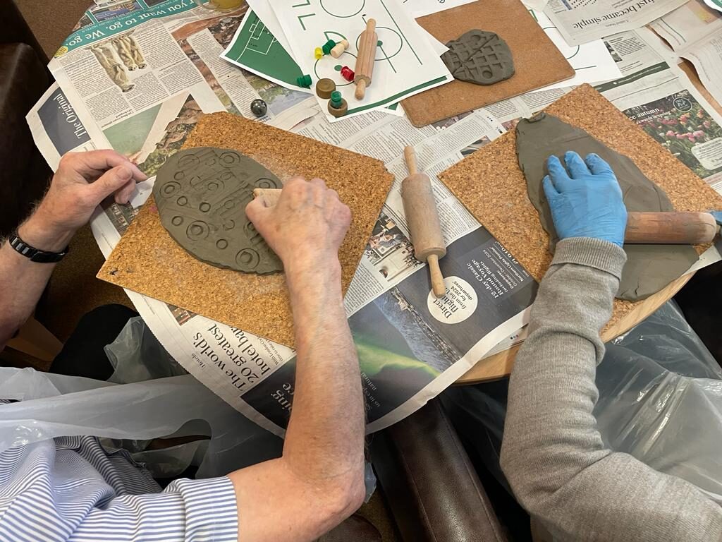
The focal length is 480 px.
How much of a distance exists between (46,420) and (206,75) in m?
0.72

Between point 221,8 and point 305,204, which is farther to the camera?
point 221,8

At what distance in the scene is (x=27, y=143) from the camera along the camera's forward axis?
124cm

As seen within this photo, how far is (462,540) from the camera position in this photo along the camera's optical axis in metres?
0.69

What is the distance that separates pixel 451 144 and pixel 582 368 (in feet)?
1.64

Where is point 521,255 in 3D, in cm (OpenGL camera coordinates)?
(28, 3, -84)

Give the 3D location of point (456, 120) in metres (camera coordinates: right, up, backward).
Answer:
(0.20, 0.31, -0.99)

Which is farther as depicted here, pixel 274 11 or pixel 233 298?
pixel 274 11

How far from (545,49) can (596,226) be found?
1.68 ft

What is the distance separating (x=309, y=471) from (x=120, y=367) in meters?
0.51

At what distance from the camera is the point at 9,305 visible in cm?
84

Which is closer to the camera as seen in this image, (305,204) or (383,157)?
(305,204)

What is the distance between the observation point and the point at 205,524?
21.0 inches

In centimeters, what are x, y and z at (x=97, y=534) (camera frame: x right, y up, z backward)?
(-28, -28, -51)

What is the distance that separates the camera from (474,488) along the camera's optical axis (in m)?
0.74

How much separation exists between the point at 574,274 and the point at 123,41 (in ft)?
3.37

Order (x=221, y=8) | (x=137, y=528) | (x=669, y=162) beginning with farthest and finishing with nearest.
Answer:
1. (x=221, y=8)
2. (x=669, y=162)
3. (x=137, y=528)

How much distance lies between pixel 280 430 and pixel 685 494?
1.92 ft

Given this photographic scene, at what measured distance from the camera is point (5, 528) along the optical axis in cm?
47

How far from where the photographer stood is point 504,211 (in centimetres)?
88

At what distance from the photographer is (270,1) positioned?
1.10 metres

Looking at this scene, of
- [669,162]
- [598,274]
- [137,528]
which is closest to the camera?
[137,528]

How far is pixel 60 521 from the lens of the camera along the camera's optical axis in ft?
1.63
